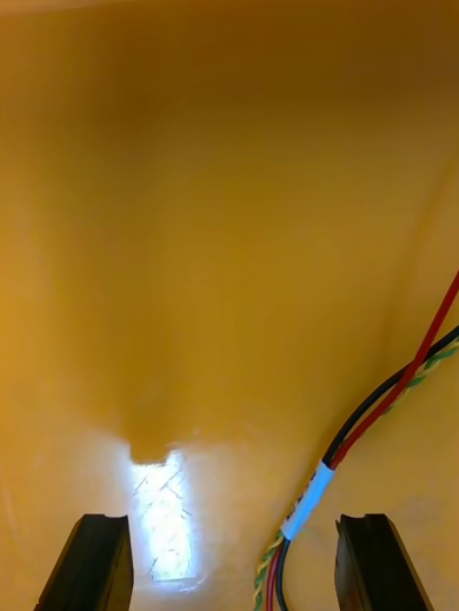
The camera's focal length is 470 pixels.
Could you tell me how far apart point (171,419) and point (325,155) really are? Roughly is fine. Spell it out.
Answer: seventy-six millimetres
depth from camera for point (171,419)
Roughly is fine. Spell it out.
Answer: one hundred twenty-three millimetres
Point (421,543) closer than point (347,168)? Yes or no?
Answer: no
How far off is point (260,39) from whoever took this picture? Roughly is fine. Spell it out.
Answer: one hundred one millimetres
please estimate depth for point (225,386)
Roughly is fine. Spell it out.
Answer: one hundred twenty millimetres
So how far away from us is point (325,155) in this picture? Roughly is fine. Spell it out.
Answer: one hundred six millimetres
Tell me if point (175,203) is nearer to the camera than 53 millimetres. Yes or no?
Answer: no
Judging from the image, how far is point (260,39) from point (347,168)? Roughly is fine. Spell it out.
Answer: thirty-four millimetres
